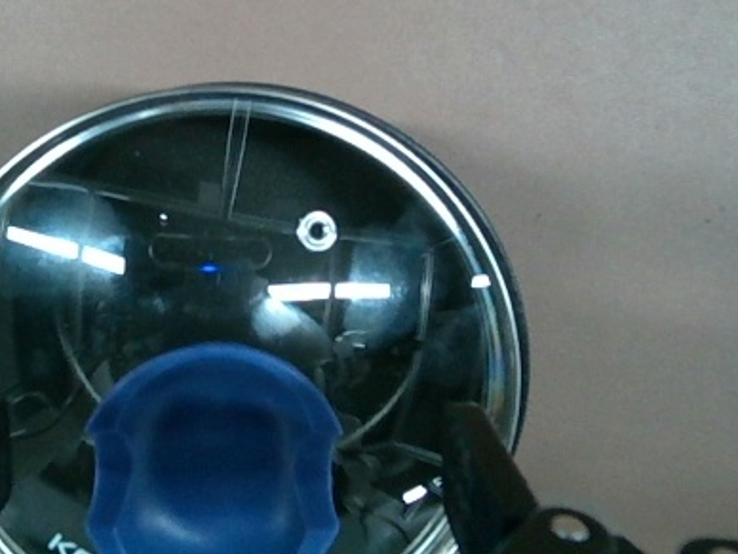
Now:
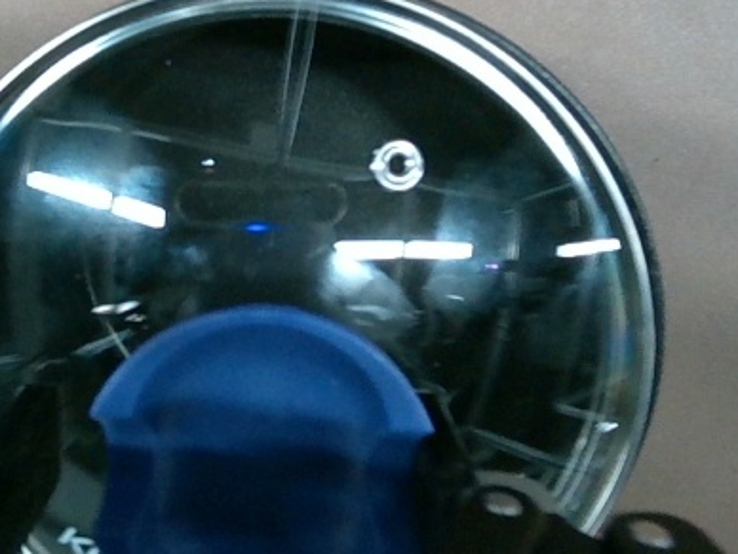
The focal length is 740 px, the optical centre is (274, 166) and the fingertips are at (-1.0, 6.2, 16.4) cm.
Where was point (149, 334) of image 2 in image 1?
[127, 367]
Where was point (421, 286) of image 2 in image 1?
[336, 323]
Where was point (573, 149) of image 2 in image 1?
[454, 214]
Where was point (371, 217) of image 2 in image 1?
[298, 265]
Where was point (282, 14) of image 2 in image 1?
[224, 112]
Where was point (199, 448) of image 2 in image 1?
[164, 455]
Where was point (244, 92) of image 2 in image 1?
[194, 161]
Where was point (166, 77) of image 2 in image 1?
[129, 150]
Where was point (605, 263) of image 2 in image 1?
[482, 302]
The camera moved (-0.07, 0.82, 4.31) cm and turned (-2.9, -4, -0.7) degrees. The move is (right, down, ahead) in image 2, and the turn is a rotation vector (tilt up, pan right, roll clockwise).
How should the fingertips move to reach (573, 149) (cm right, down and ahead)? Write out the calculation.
In image 1: (454, 214)
Lens distortion: small
Without the rotation = (454, 214) rotated by (2.9, 4, 0.7) degrees = (509, 180)
Shift in x = 509 - 573 = -64 px
Pixels from centre = 509 - 274 = 235 px
Depth = (focal length * move right - pixels from centre * move ahead) / shift = (740 * (-0.07) - 235 * 4.31) / (-64) = (-51.8 - 1012.85) / (-64) = -1064.65 / (-64) = 16.6 cm
Right of the camera = (x - centre x) * depth / focal length = (573 - 274) * 16.6 / 740 = 6.7 cm
Down from the camera = (y - centre y) * depth / focal length = (149 - 166) * 16.6 / 740 = -0.4 cm
Offset = (right, down, depth) - fingertips = (6.7, -0.4, 16.6) - (-1.0, 6.2, 16.4) = (7.7, -6.6, 0.2) cm
Between the fingers? no
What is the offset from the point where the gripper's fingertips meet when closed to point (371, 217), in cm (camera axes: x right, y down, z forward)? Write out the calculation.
In image 1: (298, 265)
Lens distortion: small, but there's too little parallax to triangulate reliably
Estimated depth ~ 21.2 cm
Right of the camera = (x - centre x) * depth / focal length = (371 - 274) * 21.2 / 740 = 2.8 cm
Down from the camera = (y - centre y) * depth / focal length = (217 - 166) * 21.2 / 740 = 1.5 cm
Offset = (right, down, depth) - fingertips = (2.8, 1.5, 21.2) - (-1.0, 6.2, 16.4) = (3.8, -4.7, 4.8) cm
Between the fingers? no
